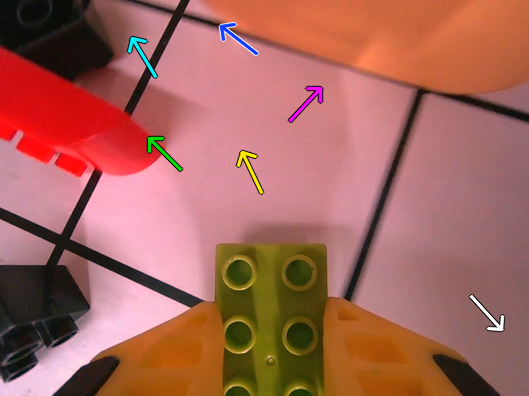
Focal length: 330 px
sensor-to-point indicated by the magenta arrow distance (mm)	119
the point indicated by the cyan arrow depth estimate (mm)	131
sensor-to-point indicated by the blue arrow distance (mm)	128
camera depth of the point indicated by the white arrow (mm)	98
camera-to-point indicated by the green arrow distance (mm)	110
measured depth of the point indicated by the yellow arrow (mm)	117
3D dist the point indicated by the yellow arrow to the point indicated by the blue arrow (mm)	54
